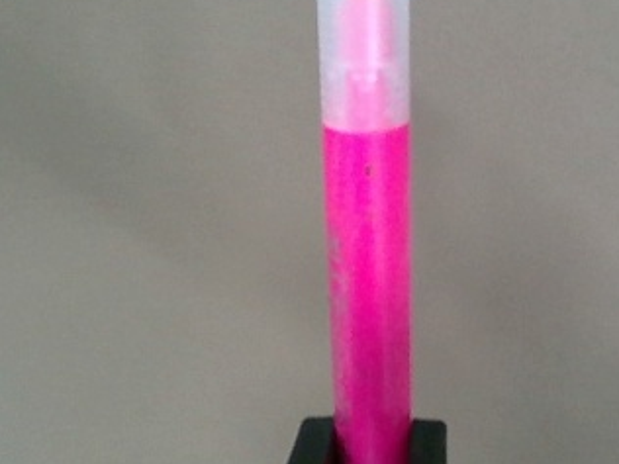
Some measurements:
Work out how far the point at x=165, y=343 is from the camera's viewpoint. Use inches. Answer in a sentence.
Relative to the camera, the point at x=165, y=343 sits at a depth of 12.2 in.
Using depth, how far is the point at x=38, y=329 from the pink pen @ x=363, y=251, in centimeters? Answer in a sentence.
The vector from the point at x=38, y=329 to the pink pen @ x=363, y=251 has a length of 21.6 cm.
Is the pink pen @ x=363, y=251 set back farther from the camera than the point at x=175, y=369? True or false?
false
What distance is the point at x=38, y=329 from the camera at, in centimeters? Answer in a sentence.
In this image, the depth of the point at x=38, y=329 is roughly 31.8 cm.
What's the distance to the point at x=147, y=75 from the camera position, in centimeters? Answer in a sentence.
From the lens, the point at x=147, y=75 is about 28.1 cm away.
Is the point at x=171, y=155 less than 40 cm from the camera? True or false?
true
